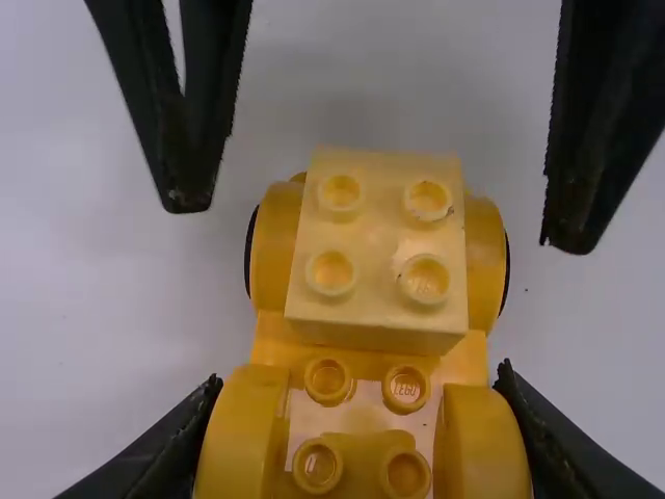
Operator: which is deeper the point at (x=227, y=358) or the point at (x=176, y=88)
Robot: Probably the point at (x=227, y=358).
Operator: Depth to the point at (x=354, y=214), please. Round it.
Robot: It's about 8 cm away.
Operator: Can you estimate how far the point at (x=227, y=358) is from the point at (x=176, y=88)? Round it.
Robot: They're about 7 cm apart.
